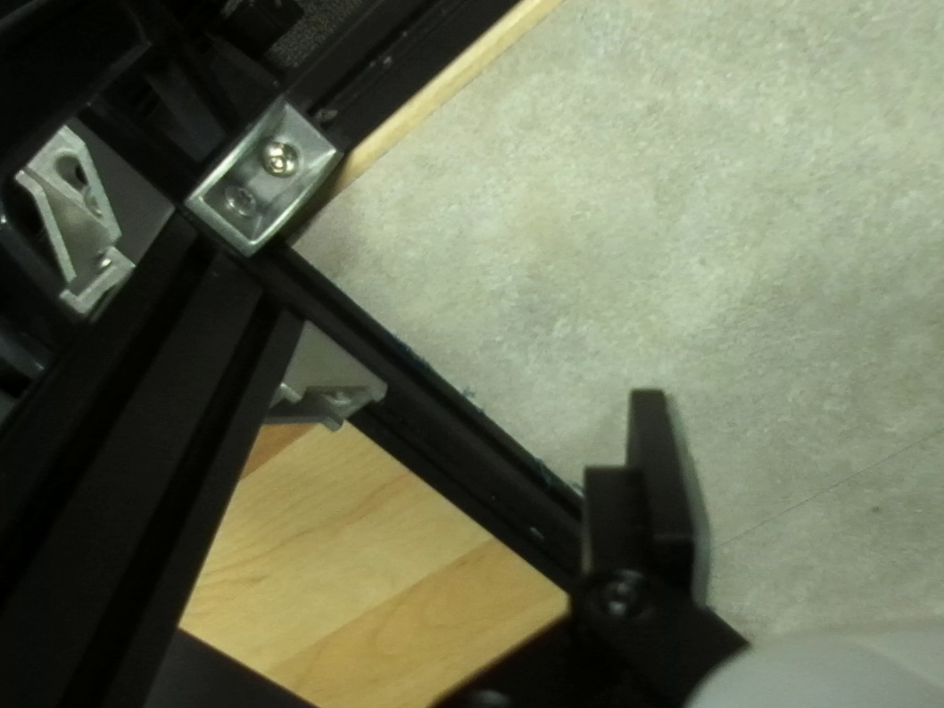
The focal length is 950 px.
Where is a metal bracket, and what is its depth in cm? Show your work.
Position in the image: (263, 173)
Edge pixels: (217, 234), (313, 125)
Size in pixels = √((313 - 217)² + (234 - 125)²) = 145 px
True size ≈ 3.5 cm
Depth = focal length × true size / size in pixels = 950 × 3.5 / 145 = 22.9 cm
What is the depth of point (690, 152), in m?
0.232
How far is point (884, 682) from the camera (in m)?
0.076
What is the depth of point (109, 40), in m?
0.312
